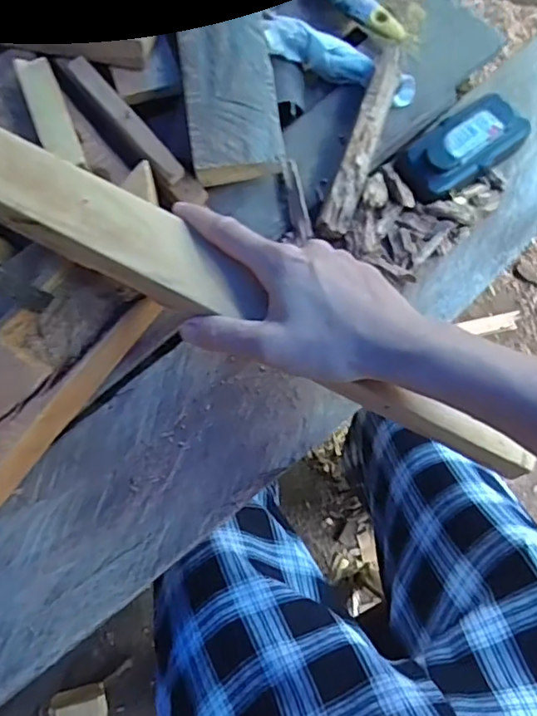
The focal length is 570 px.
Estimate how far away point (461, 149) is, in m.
0.423
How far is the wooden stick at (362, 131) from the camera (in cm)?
42.5
